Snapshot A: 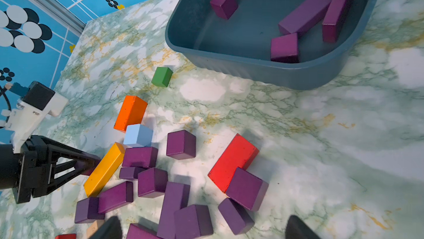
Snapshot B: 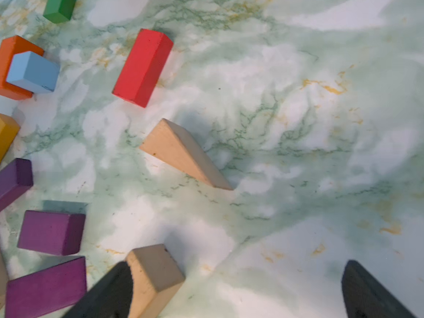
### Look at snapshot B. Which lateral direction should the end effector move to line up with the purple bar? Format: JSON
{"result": "left"}

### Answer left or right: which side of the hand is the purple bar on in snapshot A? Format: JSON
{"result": "right"}

